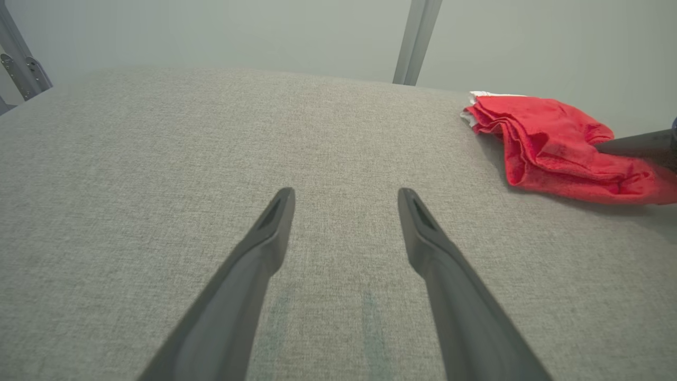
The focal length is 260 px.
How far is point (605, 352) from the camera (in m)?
0.137
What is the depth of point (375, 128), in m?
0.265
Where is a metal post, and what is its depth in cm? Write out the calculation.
Position in the image: (415, 42)
Edge pixels: (402, 38), (428, 44)
Span in the image = √((428 - 402)² + (44 - 38)²) = 27 px
Physical span ≈ 6.8 cm
Depth = focal length × physical span / span in the image = 260 × 6.8 / 27 = 65.5 cm
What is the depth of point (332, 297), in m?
0.144
